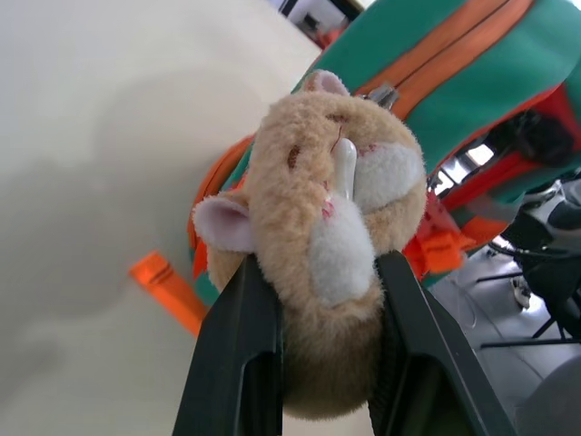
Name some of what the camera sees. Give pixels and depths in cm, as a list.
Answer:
- tan plush hamster (319, 208): 7.0 cm

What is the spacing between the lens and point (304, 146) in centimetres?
7.7

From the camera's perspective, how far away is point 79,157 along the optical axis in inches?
8.58

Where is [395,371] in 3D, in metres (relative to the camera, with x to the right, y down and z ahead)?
(0.018, 0.026, 0.061)

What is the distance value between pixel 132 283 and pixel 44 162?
0.090 meters

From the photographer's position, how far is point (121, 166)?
9.01 inches

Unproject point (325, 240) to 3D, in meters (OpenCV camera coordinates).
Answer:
(0.007, 0.004, 0.066)

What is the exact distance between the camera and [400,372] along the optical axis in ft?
0.196

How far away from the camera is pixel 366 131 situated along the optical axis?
86mm

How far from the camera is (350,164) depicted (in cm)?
8.1

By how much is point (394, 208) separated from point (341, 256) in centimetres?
2.7

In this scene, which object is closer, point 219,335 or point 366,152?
point 219,335

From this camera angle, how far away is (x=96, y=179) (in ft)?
0.710

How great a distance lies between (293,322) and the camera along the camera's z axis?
0.213ft

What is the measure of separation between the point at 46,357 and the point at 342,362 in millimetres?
159

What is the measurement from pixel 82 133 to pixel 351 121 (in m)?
0.207
